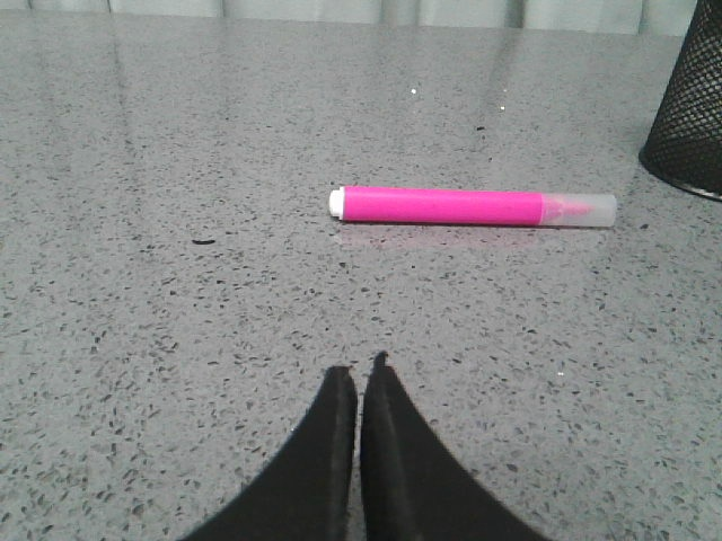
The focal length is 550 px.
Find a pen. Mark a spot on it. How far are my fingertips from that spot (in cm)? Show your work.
Where the fingertips would meet: pixel (359, 406), depth ~ 11.6 cm
Pen: pixel (474, 207), depth ~ 25.3 cm
Ahead = object depth - fingertip depth = 25.3 - 11.6 = 13.7 cm
Right of the fingertips ~ 5.2 cm
Down from the fingertips ~ -5.1 cm
Total distance = sqrt(ahead**2 + right**2 + down**2) = sqrt(13.7**2 + 5.2**2 + (-5.1)**2) = 15.5 cm
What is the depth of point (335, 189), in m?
0.28
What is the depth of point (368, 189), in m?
0.25
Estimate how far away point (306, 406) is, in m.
0.17
